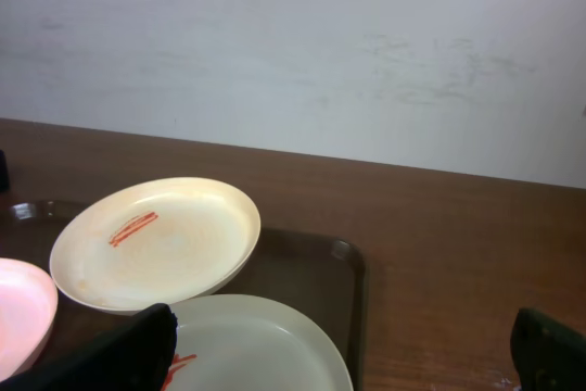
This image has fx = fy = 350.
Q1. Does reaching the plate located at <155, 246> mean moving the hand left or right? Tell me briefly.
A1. Left, no doubt.

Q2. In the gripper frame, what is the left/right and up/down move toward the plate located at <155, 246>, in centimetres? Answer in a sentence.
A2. It's 19cm to the left and 13cm down.

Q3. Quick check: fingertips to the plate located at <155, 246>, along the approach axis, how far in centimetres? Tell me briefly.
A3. About 23cm, forward only.

